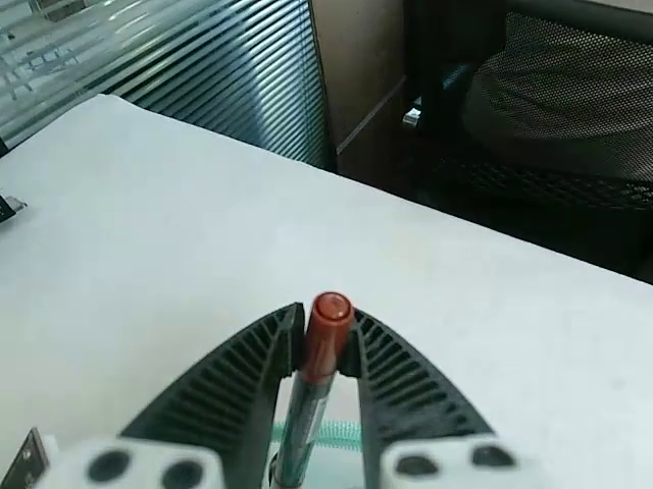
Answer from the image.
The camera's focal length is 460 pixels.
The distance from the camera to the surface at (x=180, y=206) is 0.519 metres.
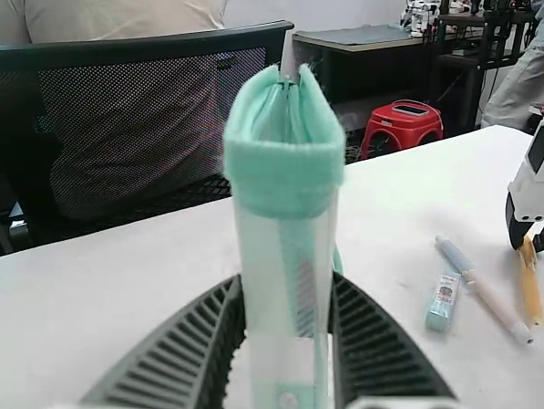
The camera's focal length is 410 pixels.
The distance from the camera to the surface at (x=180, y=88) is 0.715 metres.
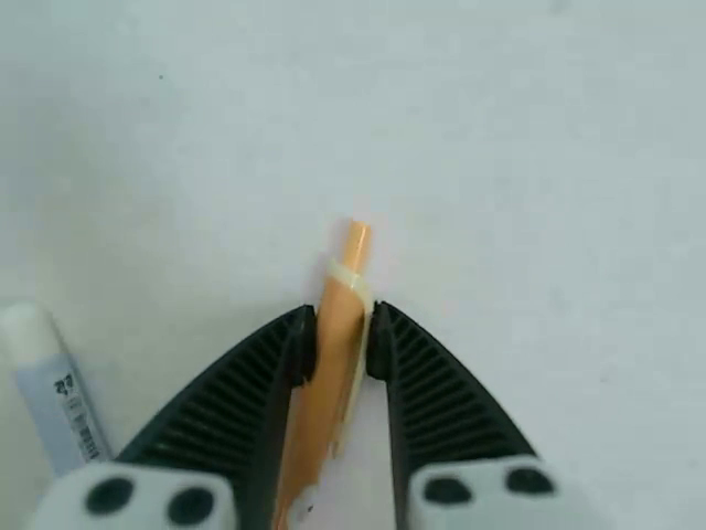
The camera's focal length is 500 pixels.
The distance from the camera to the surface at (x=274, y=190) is 0.133 metres.
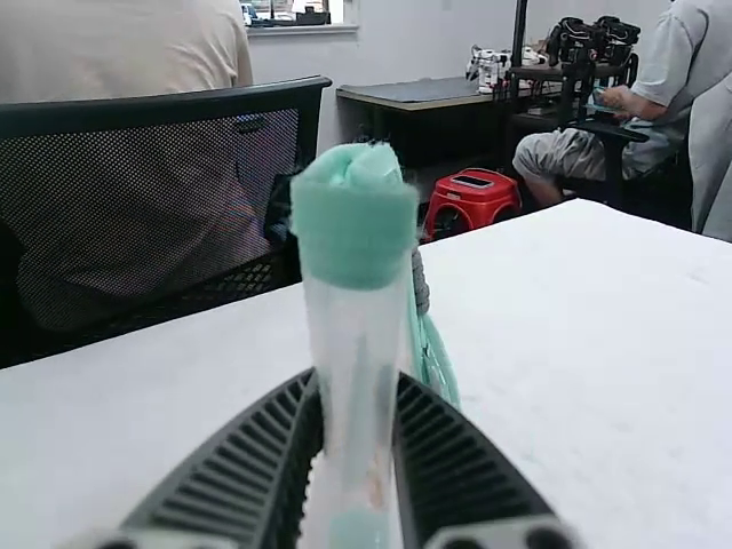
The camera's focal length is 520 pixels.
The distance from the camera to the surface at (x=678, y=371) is 0.422 metres.
